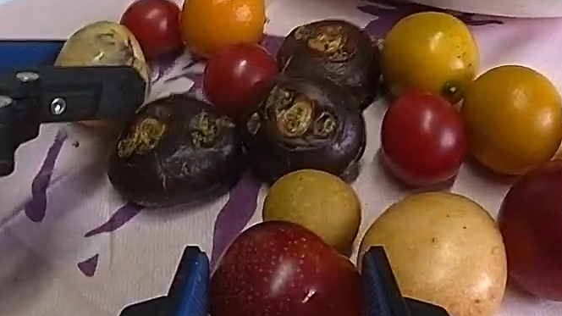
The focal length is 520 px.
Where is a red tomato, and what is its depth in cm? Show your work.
Location: (421, 127)
Opposite edges: (381, 139), (465, 139)
Span in pixels = 465 - 381 = 84 px
Actual span ~ 2.8 cm
Distance from the camera = focal length * actual span / span in pixels = 520 * 2.8 / 84 = 17.3 cm
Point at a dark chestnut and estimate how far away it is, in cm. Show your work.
Location: (178, 150)
Opposite edges: (108, 164), (240, 136)
Span in pixels = sqrt((240 - 108)**2 + (164 - 136)**2) = 135 px
Actual span ~ 4.6 cm
Distance from the camera = focal length * actual span / span in pixels = 520 * 4.6 / 135 = 17.7 cm
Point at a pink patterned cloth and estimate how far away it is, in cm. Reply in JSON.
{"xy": [13, 264], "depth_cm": 16.2}
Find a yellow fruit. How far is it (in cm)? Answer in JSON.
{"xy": [445, 249], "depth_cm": 12.5}
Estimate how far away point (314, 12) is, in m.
0.249
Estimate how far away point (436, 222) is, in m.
0.130
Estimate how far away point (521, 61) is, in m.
0.214
